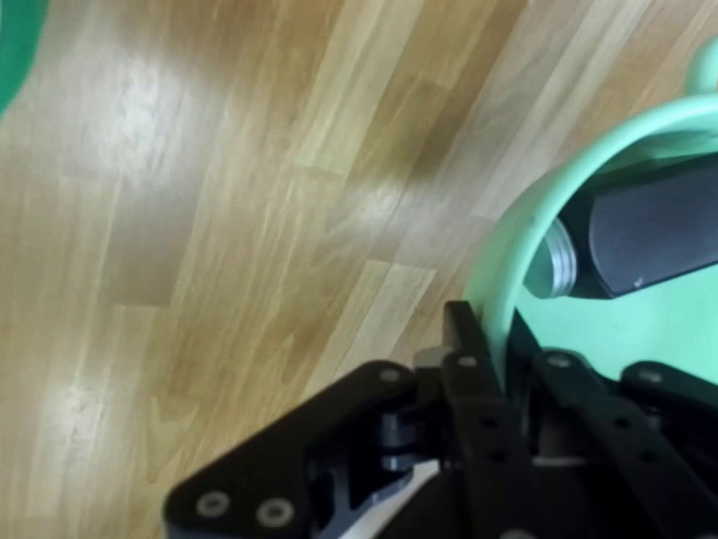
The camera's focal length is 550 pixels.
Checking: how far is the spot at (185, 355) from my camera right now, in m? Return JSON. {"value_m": 0.256}
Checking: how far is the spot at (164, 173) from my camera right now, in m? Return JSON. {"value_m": 0.198}
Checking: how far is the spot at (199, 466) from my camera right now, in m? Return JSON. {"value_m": 0.313}
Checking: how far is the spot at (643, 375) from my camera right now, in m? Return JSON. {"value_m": 0.118}
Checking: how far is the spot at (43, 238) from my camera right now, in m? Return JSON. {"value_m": 0.200}
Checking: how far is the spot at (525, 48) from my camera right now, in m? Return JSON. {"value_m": 0.210}
